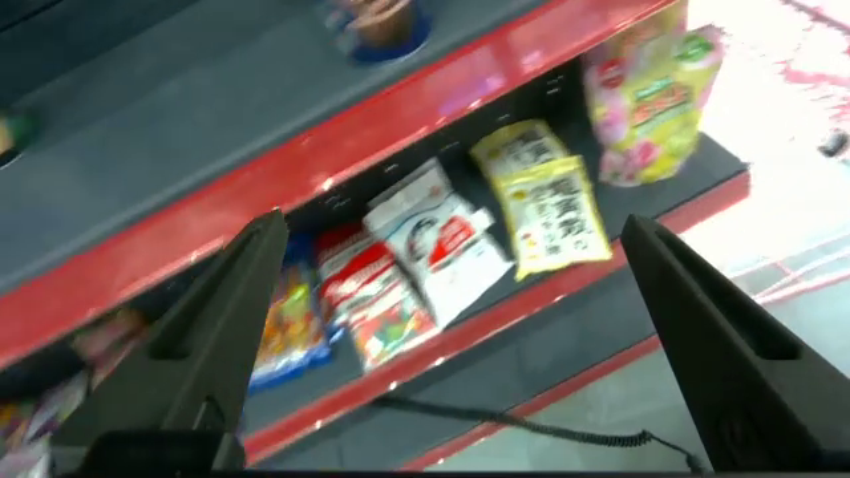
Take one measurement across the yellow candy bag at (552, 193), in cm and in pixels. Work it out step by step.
Actual size ≈ 13.7 cm
Opposite edges: (504, 211), (589, 181)
Apparent size = √((589 − 504)² + (211 − 181)²) = 90 px
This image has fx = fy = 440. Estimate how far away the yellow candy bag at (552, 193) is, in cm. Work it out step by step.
Distance = focal length × actual size ÷ apparent size = 440 × 13.7 ÷ 90 = 67.0 cm
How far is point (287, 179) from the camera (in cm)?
29.9
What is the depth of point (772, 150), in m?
1.11
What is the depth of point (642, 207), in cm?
65.9
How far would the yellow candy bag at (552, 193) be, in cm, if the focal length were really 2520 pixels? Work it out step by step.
Distance = focal length × actual size ÷ apparent size = 2520 × 13.7 ÷ 90 = 383.6 cm
